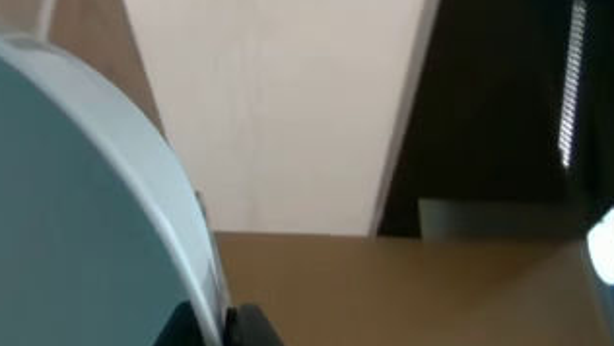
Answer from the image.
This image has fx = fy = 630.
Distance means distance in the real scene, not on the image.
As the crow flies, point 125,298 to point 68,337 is 1.8 centimeters.
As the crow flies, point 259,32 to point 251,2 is 5.3 centimeters.
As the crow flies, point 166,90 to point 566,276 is 85.3 centimeters.
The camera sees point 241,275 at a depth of 127.8 centimeters.
